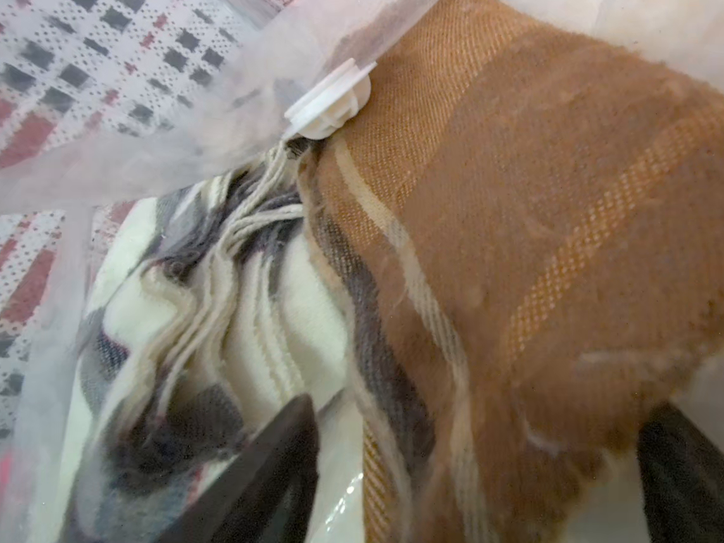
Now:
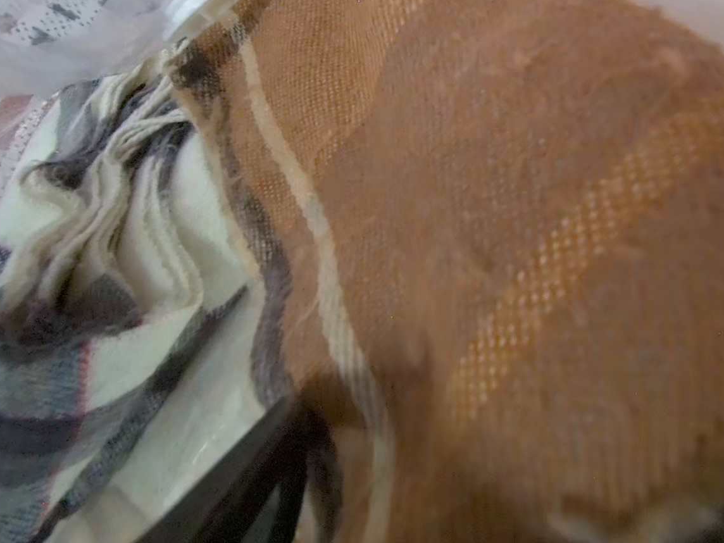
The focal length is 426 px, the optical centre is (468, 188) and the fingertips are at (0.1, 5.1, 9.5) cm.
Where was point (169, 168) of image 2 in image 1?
[278, 267]
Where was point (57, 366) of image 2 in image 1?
[169, 496]
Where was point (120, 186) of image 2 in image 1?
[231, 284]
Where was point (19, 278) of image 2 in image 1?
[139, 389]
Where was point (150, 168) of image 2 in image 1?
[259, 265]
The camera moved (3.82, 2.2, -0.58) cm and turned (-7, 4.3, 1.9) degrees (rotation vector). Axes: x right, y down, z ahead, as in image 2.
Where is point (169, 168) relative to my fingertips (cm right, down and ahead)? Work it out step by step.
In image 1: (278, 267)
Lens distortion: small
With the camera's turn undone = (278, 267) rotated by (7, -4.3, -1.9) degrees = (244, 223)
Parallax in x = 244 - 169 = 75 px
Pixels from centre = 244 - 468 = -224 px
Depth = (focal length * move right - pixels from centre * move ahead) / parallax = (426 * 3.82 - (-224) * (-0.58)) / 75 = (1627.32 - 129.92) / 75 = 1497.4 / 75 = 20.0 cm
Right of the camera = (x - centre x) * depth / focal length = (169 - 468) * 20.0 / 426 = -14.0 cm
Down from the camera = (y - centre y) * depth / focal length = (168 - 188) * 20.0 / 426 = -0.9 cm
From the fingertips = (right, down, depth) - fingertips = (-14.0, -0.9, 20.0) - (0.1, 5.1, 9.5) = (-14.1, -6.0, 10.5) cm
Between the fingers? no
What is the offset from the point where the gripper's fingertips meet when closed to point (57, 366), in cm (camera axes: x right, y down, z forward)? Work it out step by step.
In image 1: (169, 496)
Lens distortion: small
With the camera's turn undone = (169, 496) rotated by (7, -4.3, -1.9) degrees = (155, 446)
Parallax in x = 155 - 57 = 98 px
Pixels from centre = 155 - 468 = -313 px
Depth = (focal length * move right - pixels from centre * move ahead) / parallax = (426 * 3.82 - (-313) * (-0.58)) / 98 = (1627.32 - 181.54) / 98 = 1445.78 / 98 = 14.8 cm
Right of the camera ~ -14.4 cm
Down from the camera ~ 5.8 cm
From the fingertips = (right, down, depth) - fingertips = (-14.4, 5.8, 14.8) - (0.1, 5.1, 9.5) = (-14.5, 0.7, 5.3) cm
Between the fingers? no
